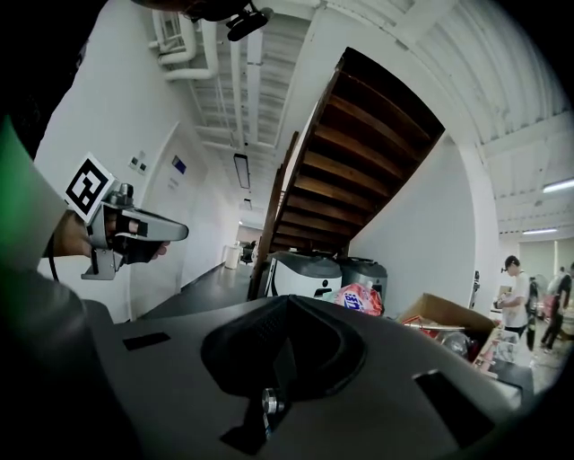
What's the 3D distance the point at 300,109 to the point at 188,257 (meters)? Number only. 2.64
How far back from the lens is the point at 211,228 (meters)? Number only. 2.91
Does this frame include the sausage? no
